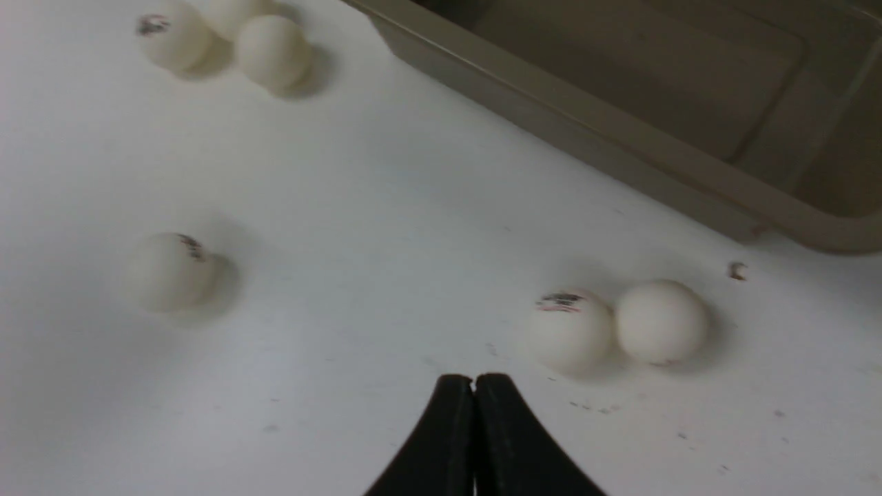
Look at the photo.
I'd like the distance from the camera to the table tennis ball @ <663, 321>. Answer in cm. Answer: Approximately 27.8cm.
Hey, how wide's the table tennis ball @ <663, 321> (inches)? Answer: About 1.6in across.
